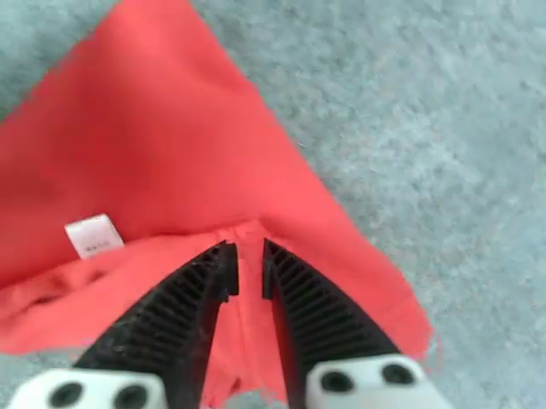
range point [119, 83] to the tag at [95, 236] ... 6.2 centimeters
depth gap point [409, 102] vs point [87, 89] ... 2.3 centimeters
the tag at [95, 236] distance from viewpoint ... 15.7 centimeters
